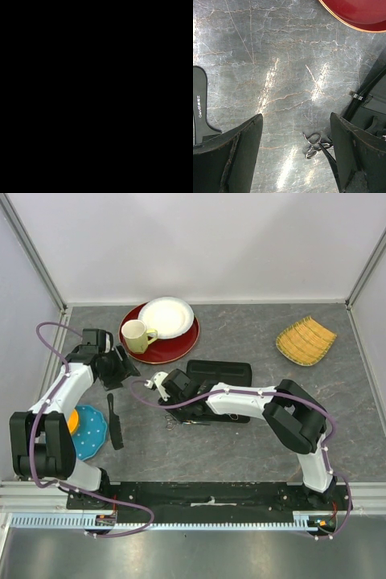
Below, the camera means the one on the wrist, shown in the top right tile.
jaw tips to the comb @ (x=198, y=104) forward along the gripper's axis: 1.4 inches.
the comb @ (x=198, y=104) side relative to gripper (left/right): Left.
